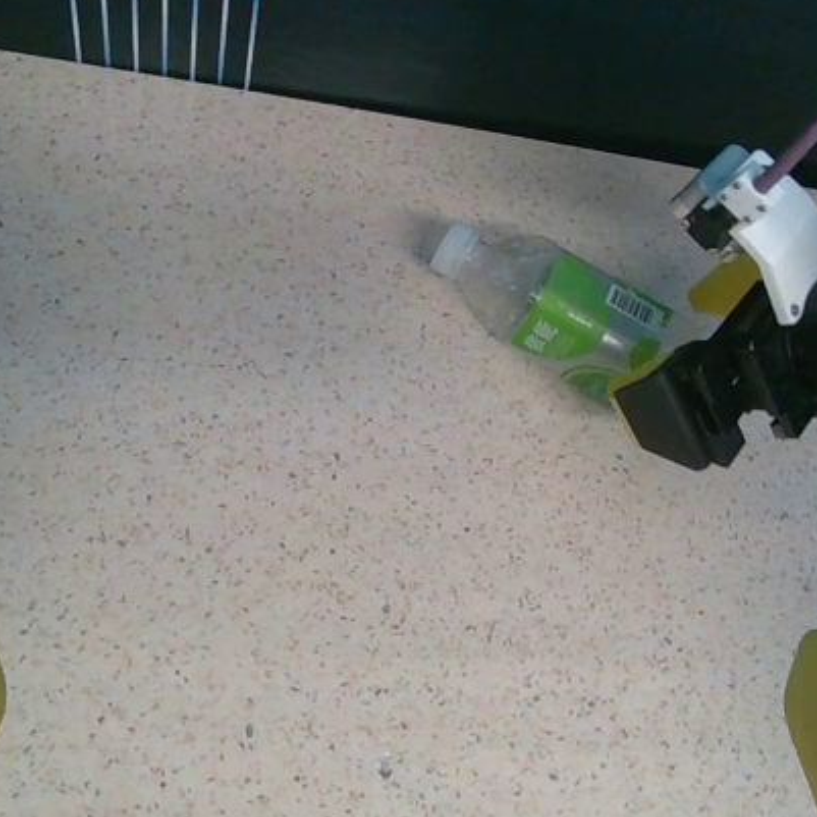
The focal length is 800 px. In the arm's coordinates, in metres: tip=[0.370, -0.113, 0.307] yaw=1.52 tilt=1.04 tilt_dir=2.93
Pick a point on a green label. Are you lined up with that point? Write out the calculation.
Green label: pixel (591, 324)
Where the gripper would land if it went straight down: (215, 799)
Gap right in the picture ≈ 0.174 m
Gap up in the picture ≈ 0.235 m
Picture right, in the arm's axes = (cos(yaw), sin(yaw)) = (cos(1.52), sin(1.52)) = (0.051, 0.999)
Picture up, in the arm's axes = (-sin(yaw), cos(yaw)) = (-0.999, 0.051)
Move = gap right * picture right + gap up * picture up = 0.174 * (0.051, 0.999) + 0.235 * (-0.999, 0.051) = (-0.226, 0.186) m
Target = tip + move = (0.370, -0.113) + (-0.226, 0.186) = (0.144, 0.073) m
Distance to move = sqrt((-0.226)^2 + 0.186^2) = 0.293 m
Lined up (within 0.02 m)? 0.293 >= 0.02, so no
